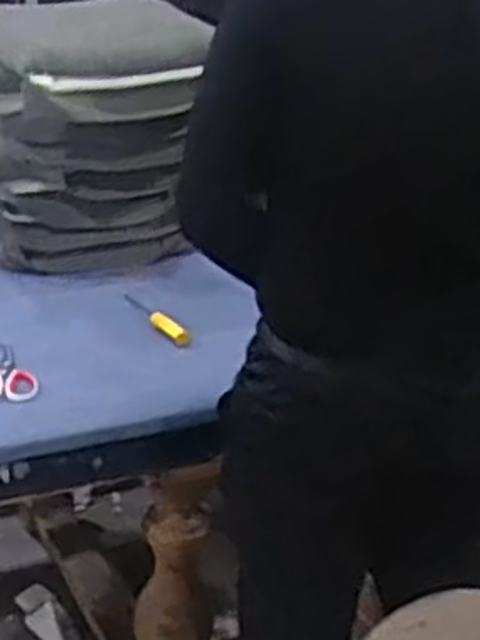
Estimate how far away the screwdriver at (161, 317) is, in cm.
185.8
